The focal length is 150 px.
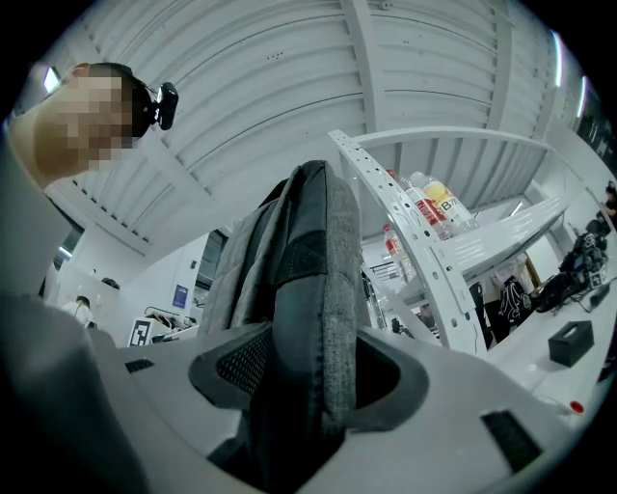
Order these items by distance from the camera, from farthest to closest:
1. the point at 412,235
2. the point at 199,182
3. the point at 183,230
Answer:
the point at 183,230 → the point at 199,182 → the point at 412,235

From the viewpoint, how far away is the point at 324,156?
1309 millimetres

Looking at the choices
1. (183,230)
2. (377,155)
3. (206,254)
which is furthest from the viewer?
(206,254)

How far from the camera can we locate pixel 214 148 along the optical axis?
3.479 feet

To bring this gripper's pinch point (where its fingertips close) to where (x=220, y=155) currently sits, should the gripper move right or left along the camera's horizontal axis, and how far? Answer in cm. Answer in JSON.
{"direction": "left", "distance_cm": 84.4}

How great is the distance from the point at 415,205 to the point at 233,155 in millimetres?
1537

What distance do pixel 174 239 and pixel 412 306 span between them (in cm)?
267.4

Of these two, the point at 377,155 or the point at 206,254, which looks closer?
the point at 377,155

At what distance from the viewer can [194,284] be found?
2703 millimetres

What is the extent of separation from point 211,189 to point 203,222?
412 millimetres

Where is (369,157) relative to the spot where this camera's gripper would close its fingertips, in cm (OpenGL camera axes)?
(15.5, 27.5, -20.4)

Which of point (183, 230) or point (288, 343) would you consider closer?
point (288, 343)

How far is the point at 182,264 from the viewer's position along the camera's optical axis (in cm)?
253.5

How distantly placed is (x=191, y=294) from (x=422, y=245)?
12.346 ft

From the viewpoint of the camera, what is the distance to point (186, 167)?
1.12 m

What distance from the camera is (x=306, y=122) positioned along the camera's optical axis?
3.390 ft

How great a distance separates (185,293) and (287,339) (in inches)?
142.48

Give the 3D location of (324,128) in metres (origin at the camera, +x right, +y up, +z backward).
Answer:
(0.135, 1.070, -1.095)

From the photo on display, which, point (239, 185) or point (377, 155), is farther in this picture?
point (239, 185)

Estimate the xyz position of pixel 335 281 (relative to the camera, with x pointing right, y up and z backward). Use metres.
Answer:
(0.017, -0.022, -0.093)

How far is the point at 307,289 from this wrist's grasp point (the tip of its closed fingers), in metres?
0.03

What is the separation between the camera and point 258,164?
127.7cm

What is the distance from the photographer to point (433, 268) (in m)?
0.15

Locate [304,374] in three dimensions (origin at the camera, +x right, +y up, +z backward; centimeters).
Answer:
(-0.3, -7.3, -6.9)

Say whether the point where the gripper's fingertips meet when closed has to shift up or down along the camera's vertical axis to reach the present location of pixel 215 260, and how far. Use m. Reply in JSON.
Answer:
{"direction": "down", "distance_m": 0.289}

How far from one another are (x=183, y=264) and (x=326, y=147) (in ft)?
11.20

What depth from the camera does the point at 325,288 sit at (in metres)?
0.09
